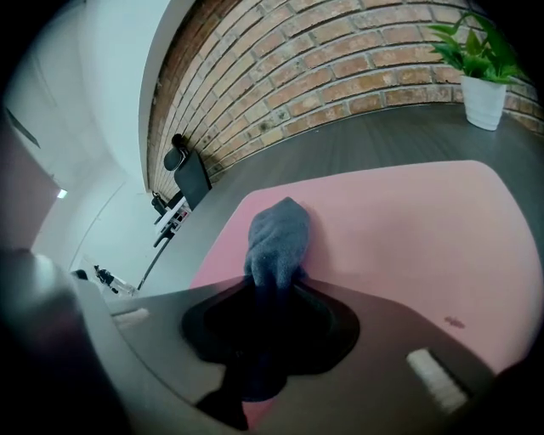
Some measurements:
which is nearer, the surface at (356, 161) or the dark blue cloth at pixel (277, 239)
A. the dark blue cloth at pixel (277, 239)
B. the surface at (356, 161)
A

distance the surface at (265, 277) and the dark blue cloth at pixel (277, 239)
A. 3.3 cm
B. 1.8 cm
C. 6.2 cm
A

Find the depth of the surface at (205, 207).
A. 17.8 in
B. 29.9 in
A

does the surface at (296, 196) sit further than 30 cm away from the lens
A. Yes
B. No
B

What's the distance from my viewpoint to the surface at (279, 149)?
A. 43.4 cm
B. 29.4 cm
A

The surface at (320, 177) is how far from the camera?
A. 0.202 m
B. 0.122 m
A

